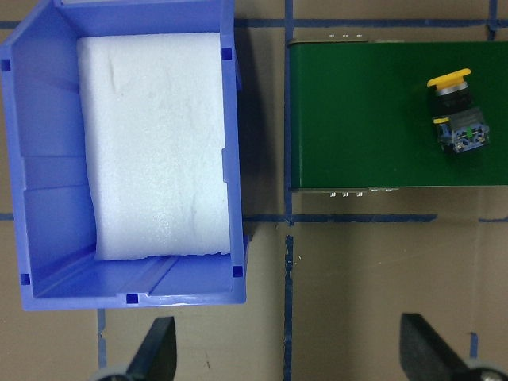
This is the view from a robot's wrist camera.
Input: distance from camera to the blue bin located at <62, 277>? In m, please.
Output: 0.369 meters
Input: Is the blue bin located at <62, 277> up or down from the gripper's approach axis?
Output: down
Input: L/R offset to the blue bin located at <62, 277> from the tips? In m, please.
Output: 0.209 meters to the left
